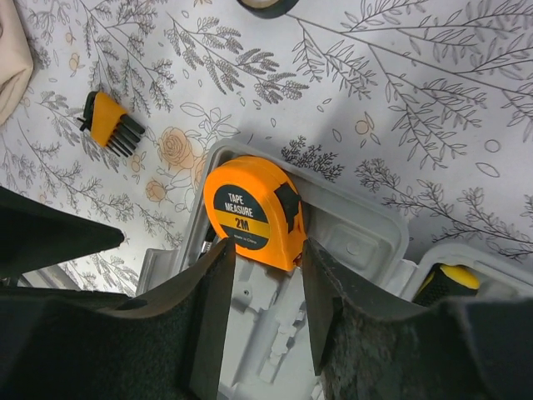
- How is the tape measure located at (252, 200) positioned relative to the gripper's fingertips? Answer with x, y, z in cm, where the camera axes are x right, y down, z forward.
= (-0.8, -2.0, 1.7)
